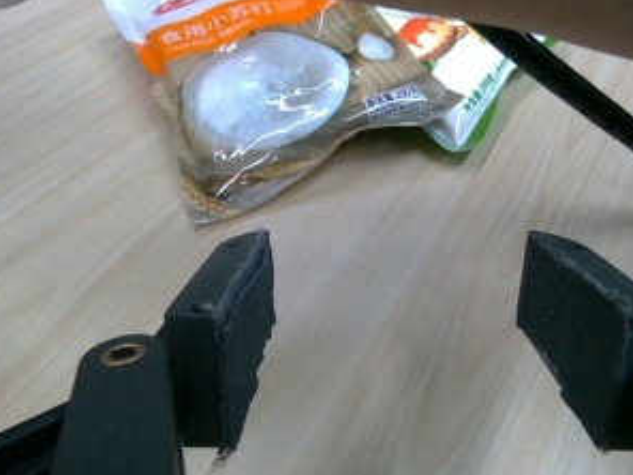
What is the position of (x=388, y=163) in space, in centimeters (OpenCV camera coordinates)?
(3.9, -4.0, 24.9)

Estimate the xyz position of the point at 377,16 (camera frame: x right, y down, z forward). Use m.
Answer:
(0.038, -0.137, 0.284)

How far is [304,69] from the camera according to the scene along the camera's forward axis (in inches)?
10.18

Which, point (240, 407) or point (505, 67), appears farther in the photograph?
point (505, 67)

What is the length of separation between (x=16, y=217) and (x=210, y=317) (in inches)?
8.53

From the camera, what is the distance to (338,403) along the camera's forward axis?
0.563ft

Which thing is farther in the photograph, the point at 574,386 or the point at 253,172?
the point at 253,172

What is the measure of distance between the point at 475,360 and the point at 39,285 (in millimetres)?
190

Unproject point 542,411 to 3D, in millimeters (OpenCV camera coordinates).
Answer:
(83, 64, 163)

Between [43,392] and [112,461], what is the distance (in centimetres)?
15.9

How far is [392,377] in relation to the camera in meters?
0.176

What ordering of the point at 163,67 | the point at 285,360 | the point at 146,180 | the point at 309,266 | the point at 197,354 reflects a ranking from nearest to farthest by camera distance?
the point at 197,354
the point at 285,360
the point at 309,266
the point at 146,180
the point at 163,67

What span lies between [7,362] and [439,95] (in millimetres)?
233

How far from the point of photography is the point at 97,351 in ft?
0.231

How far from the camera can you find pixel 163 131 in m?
0.277

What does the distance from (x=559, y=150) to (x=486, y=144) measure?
0.040 m

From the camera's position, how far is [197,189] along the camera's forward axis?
23.8cm

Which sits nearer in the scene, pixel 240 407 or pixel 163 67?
pixel 240 407

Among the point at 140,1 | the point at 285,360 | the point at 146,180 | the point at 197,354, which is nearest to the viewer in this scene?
the point at 197,354

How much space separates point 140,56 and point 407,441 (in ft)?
0.839

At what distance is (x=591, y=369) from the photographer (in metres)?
0.075

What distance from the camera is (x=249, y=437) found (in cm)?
16.7

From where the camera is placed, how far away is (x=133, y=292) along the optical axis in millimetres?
209
